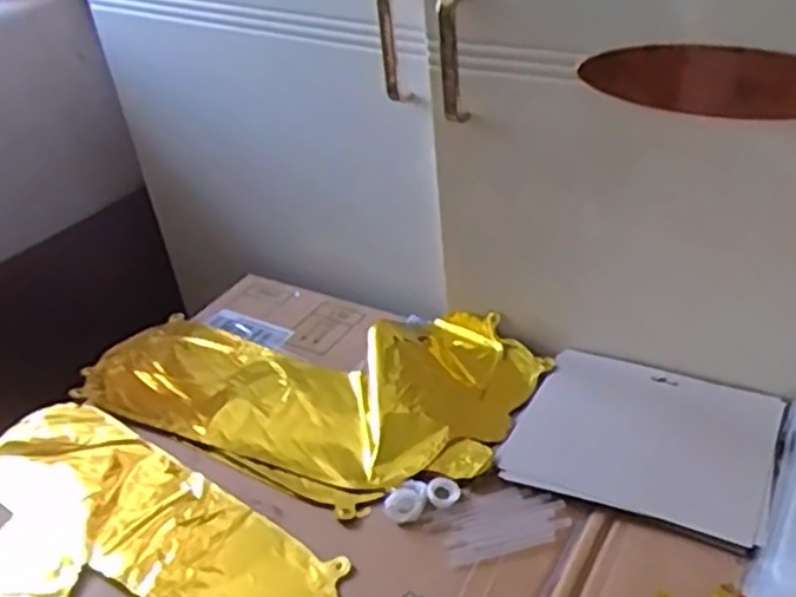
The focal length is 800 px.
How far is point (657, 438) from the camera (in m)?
0.651
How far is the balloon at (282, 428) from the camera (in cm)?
74.2
